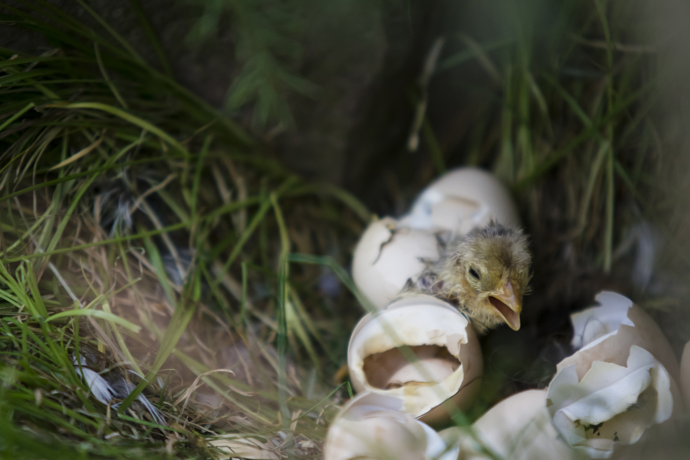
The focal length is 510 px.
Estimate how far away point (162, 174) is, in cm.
19.8
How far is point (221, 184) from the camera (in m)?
0.213
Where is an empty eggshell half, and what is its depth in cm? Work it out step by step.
Pixel: (430, 350)
Opposite edges: (352, 335), (480, 376)
Size in the image = √((480 − 352)² + (376 − 335)²) = 134 px
Actual size ≈ 4.1 cm
Depth = focal length × actual size / size in the image = 510 × 4.1 / 134 = 15.6 cm
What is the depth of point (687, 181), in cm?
17.1
